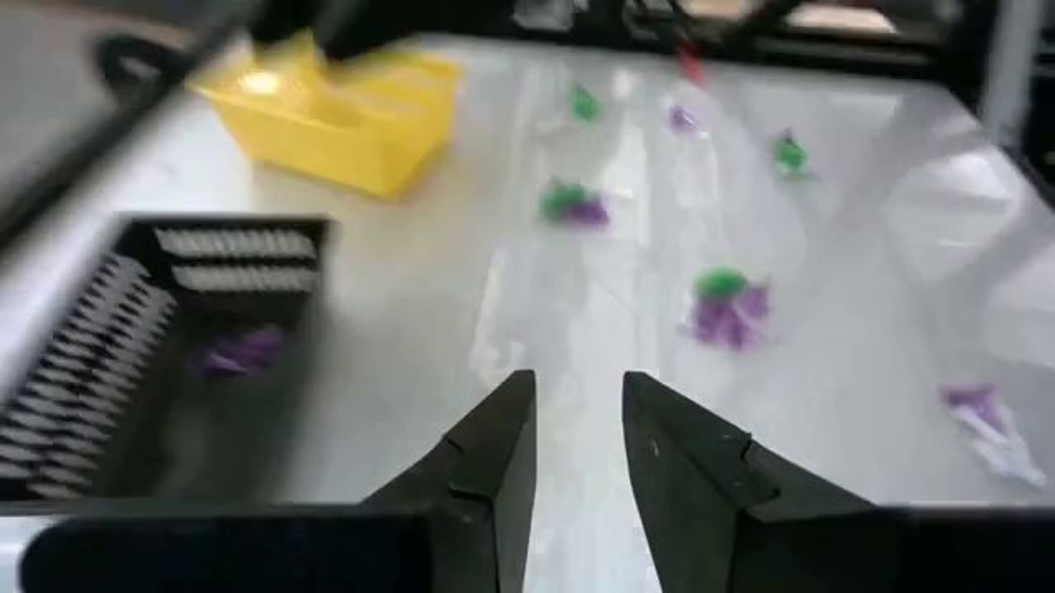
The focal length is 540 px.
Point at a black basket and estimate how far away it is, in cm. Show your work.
Position in the image: (200, 279)
Edges: (164, 218), (164, 470)
Size in pixels = 470 - 218 = 252 px
Physical size ~ 12.8 cm
Distance from the camera = focal length * physical size / size in pixels = 540 * 12.8 / 252 = 27.4 cm
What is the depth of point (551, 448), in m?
0.263
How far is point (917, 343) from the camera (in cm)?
31.8
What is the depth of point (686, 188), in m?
0.403
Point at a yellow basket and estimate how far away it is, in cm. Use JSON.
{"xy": [353, 106], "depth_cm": 43.6}
